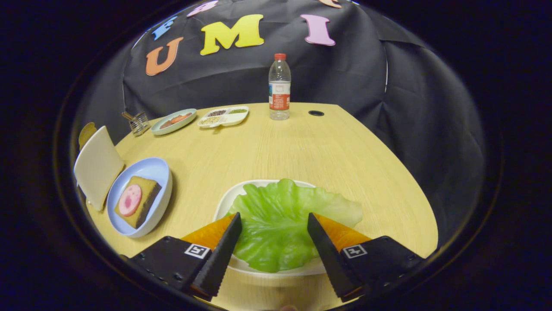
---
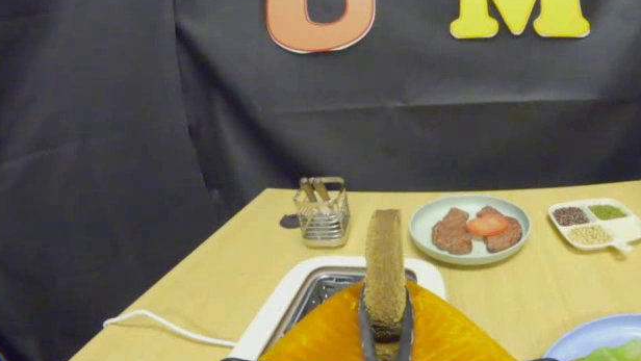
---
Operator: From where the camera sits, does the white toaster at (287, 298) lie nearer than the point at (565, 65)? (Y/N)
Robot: Y
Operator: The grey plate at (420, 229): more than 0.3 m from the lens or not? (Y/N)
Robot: Y
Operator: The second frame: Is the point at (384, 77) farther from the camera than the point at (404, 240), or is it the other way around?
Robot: It's the point at (384, 77).
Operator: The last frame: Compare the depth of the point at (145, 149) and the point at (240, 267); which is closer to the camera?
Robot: Should be the point at (240, 267).
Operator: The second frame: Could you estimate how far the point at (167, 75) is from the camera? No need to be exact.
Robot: It's 0.74 m away.
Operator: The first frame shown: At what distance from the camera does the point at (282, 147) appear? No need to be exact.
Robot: The point at (282, 147) sits about 0.28 m away.
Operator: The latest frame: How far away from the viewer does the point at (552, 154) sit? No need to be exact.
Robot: Its depth is about 0.68 m.
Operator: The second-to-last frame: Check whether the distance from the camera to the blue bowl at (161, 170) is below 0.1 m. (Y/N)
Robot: N
